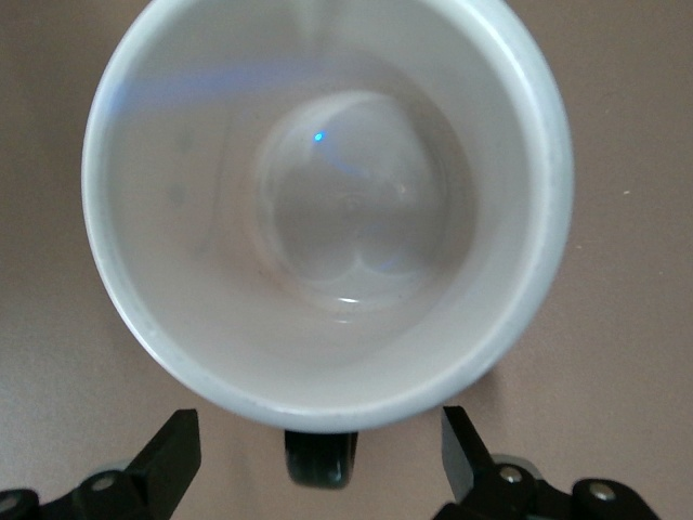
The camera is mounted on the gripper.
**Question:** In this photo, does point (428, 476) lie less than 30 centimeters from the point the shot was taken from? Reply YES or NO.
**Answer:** YES

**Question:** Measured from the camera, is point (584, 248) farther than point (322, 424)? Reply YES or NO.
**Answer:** YES

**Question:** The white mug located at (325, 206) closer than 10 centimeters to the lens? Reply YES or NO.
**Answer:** NO

